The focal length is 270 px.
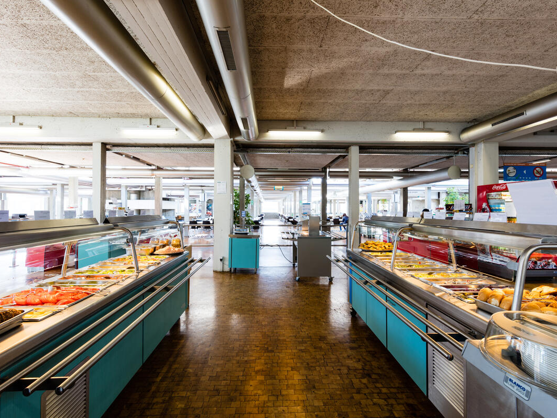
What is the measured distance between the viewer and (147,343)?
2427mm

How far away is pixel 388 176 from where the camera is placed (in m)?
13.4

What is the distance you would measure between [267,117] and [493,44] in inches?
164

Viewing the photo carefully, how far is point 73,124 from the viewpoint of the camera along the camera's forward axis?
618 centimetres

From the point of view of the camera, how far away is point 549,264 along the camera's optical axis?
19.1ft

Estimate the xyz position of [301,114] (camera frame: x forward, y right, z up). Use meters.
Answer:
(6.06, 0.52, 2.16)

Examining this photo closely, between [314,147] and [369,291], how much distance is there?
5.79 metres

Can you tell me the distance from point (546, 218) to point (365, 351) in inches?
81.3

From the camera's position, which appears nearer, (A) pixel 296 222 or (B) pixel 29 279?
(B) pixel 29 279

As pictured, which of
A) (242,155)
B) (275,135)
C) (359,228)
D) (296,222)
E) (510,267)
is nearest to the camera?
(510,267)

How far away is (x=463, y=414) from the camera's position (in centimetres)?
165

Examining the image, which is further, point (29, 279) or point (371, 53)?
point (371, 53)

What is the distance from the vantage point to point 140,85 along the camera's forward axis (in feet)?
10.8

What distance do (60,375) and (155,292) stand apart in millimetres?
850

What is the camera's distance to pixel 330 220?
1650 centimetres

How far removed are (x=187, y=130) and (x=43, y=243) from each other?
13.6ft

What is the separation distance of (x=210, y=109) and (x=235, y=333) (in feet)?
11.7

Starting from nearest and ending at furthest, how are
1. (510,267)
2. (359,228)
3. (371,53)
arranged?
1. (510,267)
2. (371,53)
3. (359,228)

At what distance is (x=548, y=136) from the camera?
6507 mm

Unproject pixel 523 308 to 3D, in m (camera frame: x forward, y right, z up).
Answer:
(1.61, 1.45, -0.59)

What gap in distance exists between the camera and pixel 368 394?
7.43ft

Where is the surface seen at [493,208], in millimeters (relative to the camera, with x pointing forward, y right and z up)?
(5990, 4737, 8)
